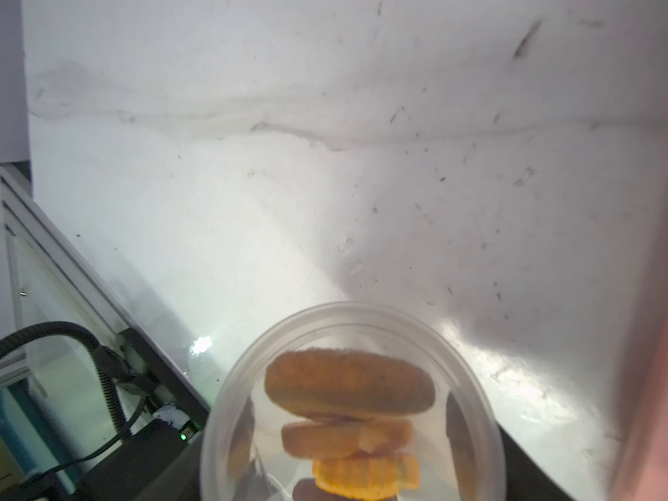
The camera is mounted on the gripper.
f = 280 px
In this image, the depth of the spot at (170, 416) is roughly 22.2 centimeters.
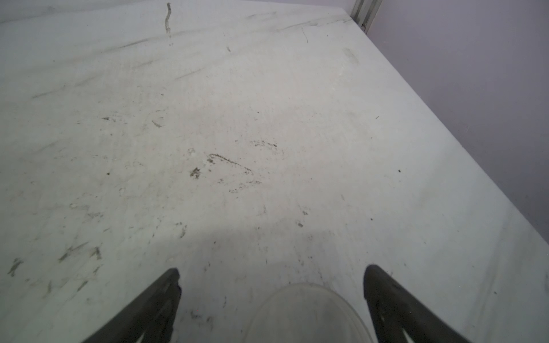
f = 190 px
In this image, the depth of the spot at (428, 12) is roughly 26.4 centimeters.
